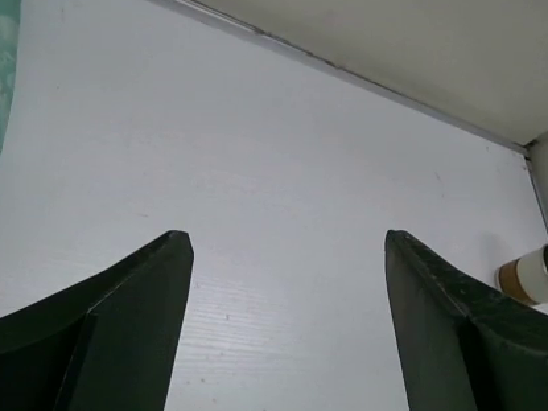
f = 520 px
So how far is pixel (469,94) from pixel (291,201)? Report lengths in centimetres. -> ~44.8 centimetres
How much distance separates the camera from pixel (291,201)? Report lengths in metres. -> Around 0.585 metres.
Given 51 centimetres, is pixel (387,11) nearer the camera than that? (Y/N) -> N
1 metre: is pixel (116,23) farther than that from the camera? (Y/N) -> N
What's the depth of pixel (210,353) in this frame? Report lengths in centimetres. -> Estimated at 46.9 centimetres.
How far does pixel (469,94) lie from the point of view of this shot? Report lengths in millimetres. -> About 850 millimetres.
